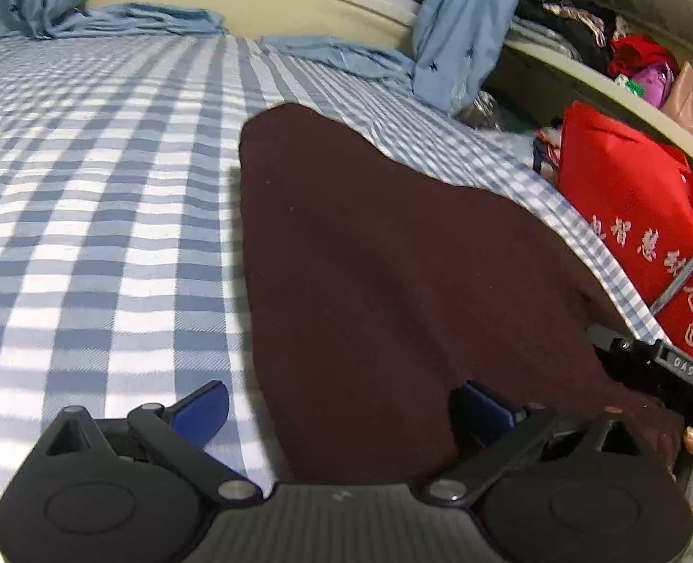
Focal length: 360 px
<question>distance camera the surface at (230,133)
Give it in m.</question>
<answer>0.356 m.</answer>
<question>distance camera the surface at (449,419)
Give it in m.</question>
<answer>0.140 m.</answer>
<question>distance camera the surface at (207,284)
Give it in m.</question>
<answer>0.195 m.</answer>
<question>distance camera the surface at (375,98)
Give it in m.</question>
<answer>0.762 m.</answer>
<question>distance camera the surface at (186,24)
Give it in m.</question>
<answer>0.791 m.</answer>
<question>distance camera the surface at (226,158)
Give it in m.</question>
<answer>0.310 m.</answer>
